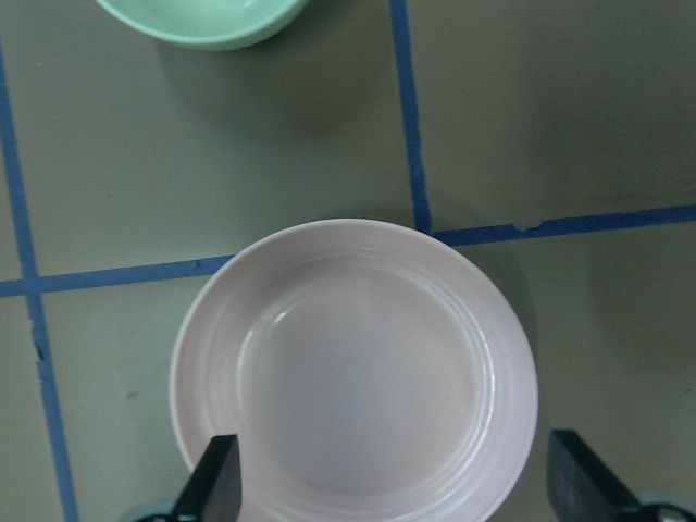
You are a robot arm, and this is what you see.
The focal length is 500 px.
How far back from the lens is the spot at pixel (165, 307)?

Roughly 32 cm

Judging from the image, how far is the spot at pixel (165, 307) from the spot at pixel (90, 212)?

Roughly 8 cm

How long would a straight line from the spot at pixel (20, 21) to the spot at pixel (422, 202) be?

Roughly 27 cm

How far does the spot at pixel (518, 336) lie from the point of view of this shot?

Roughly 28 cm

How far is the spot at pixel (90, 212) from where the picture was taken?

Roughly 31 cm

